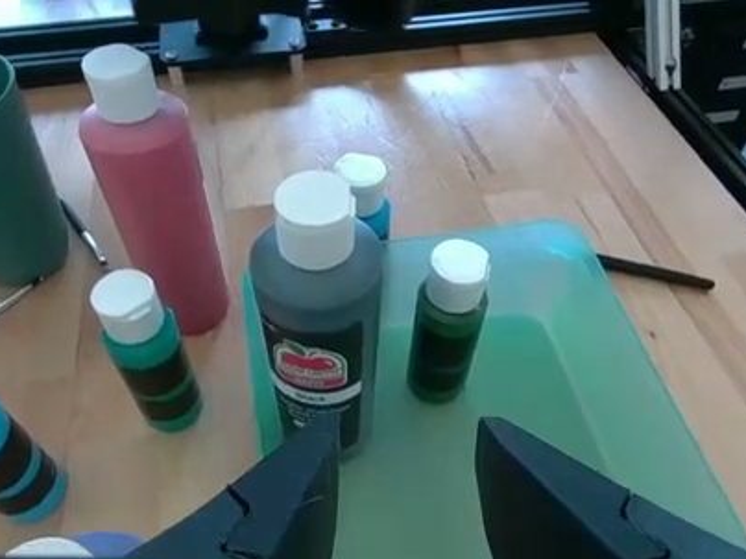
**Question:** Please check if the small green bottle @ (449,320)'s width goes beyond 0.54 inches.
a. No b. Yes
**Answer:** b

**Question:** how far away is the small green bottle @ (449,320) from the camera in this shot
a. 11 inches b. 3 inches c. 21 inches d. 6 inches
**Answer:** a

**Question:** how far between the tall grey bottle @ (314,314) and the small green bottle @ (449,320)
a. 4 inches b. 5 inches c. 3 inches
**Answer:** a

